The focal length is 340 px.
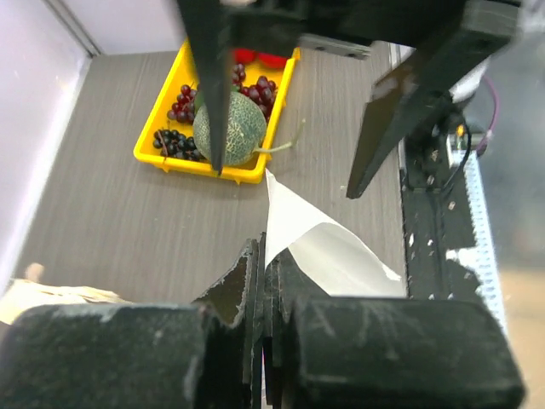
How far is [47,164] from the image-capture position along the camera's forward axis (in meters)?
0.710

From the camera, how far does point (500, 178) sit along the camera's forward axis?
551 mm

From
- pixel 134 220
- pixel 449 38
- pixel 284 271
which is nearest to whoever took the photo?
pixel 284 271

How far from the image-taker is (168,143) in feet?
2.024

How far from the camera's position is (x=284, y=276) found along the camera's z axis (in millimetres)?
98

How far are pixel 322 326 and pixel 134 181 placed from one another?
0.688 m

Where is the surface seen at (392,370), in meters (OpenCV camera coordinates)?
(0.011, 0.015, 0.030)

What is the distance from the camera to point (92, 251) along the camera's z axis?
2.008 ft

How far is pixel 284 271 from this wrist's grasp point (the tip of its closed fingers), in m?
0.047

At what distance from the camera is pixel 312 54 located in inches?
28.21

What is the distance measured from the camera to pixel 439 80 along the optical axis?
0.488ft

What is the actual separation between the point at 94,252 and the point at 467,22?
25.61 inches

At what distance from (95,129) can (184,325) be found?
81.1 cm

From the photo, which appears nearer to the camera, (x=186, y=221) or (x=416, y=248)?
(x=416, y=248)

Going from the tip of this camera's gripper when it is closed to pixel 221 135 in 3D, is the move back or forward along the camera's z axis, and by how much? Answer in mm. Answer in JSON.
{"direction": "forward", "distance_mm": 35}

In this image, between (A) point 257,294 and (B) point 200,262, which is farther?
(B) point 200,262

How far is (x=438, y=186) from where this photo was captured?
0.553 meters

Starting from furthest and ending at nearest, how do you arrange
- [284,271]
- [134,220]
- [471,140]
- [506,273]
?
[134,220] → [471,140] → [506,273] → [284,271]

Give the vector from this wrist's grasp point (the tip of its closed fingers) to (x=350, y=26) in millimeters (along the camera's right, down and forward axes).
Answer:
(39, -102, 6)

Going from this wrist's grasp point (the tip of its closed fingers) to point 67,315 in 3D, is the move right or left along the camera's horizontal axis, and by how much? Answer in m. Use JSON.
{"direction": "left", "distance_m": 0.017}

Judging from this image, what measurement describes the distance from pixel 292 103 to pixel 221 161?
1.687 ft

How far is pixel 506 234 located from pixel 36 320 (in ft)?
2.030

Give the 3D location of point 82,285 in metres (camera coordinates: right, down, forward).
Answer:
(-0.340, 0.141, 0.589)

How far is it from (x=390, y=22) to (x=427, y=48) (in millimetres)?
20

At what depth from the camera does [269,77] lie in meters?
0.700

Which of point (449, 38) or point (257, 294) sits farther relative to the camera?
point (449, 38)

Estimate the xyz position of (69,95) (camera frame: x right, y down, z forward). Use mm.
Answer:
(-481, -262, 780)
